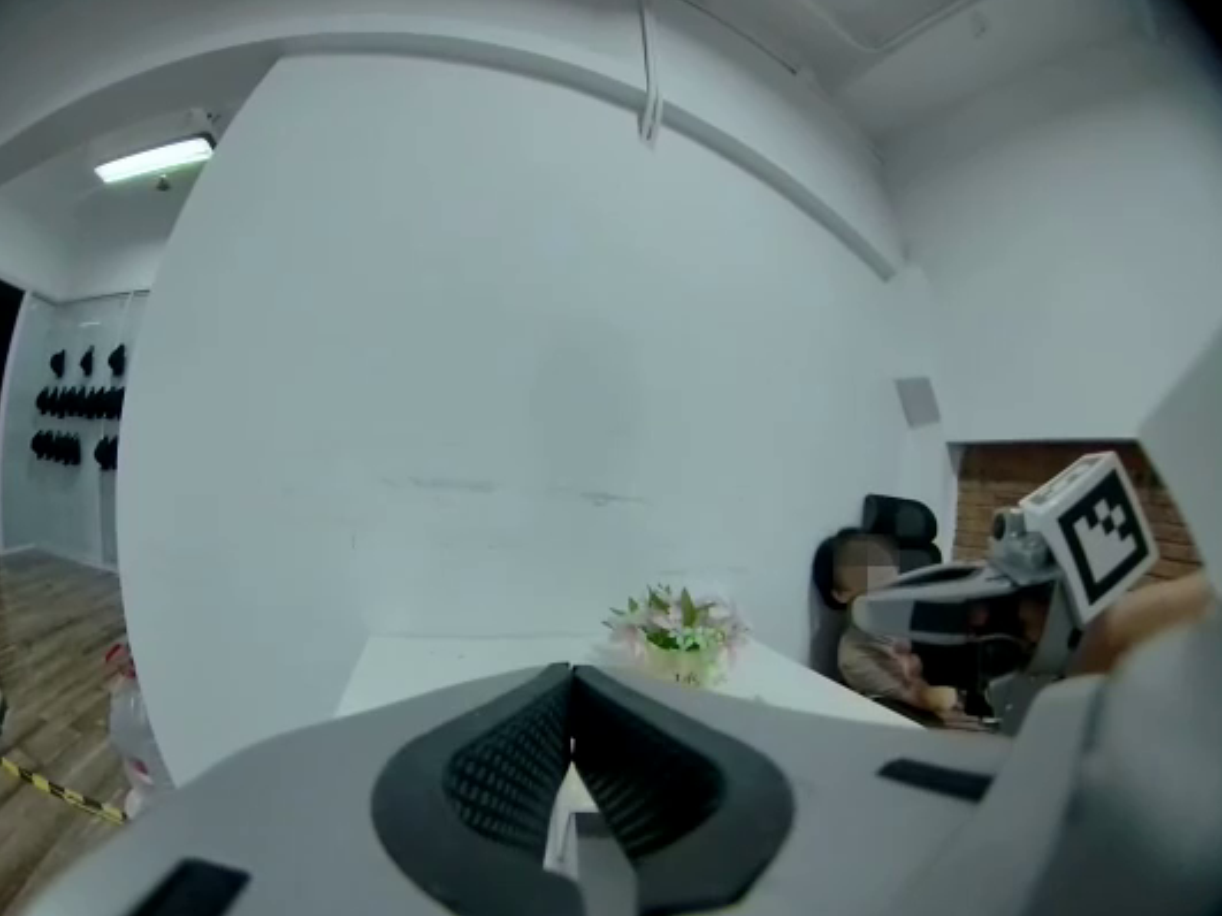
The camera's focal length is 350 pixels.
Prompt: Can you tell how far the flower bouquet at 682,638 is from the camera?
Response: 452 mm

